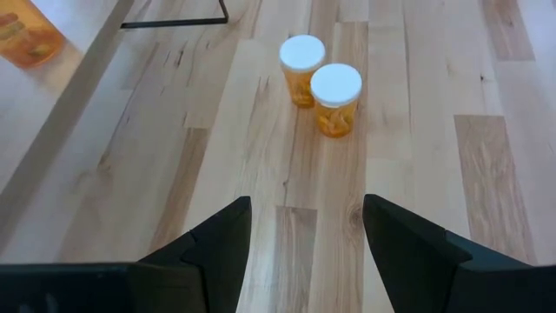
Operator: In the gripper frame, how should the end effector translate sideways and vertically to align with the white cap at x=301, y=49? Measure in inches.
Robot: right by 0.4, up by 2.5
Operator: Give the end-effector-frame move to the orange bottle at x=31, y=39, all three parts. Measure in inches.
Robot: left by 7.2, up by 2.7, forward by 4.4
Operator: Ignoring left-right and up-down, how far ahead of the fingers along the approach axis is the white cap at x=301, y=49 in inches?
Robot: 7.9
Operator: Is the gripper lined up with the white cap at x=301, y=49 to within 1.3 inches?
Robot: no
